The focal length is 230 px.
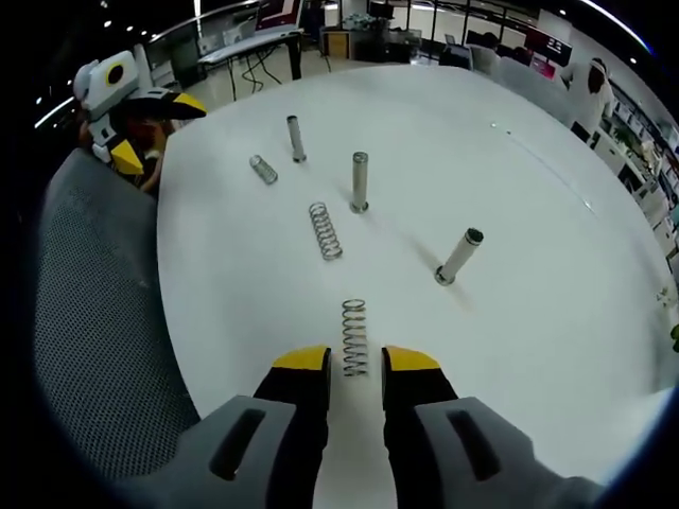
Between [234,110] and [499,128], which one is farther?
[234,110]

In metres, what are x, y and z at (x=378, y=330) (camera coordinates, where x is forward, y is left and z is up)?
(0.146, -0.021, -0.054)

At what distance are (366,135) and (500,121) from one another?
34.7 cm

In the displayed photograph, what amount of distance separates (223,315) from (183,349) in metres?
0.052

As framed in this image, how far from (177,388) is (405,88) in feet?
2.133

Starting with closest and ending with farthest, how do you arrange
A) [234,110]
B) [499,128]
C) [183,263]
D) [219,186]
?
[183,263] < [219,186] < [499,128] < [234,110]

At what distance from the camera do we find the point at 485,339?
0.136 metres

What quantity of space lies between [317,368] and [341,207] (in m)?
0.151

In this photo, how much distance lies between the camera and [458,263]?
14.1cm

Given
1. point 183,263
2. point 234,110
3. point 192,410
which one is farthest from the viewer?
point 234,110

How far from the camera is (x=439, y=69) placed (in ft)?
2.015

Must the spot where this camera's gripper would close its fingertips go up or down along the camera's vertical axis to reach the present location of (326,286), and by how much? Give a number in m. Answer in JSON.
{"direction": "up", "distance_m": 0.036}

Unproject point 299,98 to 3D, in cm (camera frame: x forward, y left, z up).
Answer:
(38.7, 10.2, 32.4)

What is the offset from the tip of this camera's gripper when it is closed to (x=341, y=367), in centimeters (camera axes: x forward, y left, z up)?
(0.8, 0.9, -1.4)

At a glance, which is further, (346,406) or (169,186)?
(169,186)

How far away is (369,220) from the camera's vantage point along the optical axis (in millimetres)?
199

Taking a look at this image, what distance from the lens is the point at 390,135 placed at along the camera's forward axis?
0.282 meters

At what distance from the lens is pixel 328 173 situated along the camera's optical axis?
0.776ft

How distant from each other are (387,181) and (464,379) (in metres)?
0.196

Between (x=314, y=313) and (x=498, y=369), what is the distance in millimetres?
145

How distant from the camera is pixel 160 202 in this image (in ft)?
0.779

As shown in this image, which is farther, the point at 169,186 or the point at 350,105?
the point at 350,105

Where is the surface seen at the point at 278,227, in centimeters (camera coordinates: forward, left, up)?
(19.8, 6.3, 2.2)

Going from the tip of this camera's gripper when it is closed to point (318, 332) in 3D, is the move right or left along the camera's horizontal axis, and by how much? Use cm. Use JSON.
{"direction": "left", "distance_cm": 2.4}

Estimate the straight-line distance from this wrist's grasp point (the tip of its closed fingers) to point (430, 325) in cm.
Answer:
5.9

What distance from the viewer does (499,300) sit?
0.498 ft

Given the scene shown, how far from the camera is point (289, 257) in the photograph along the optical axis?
0.592 ft
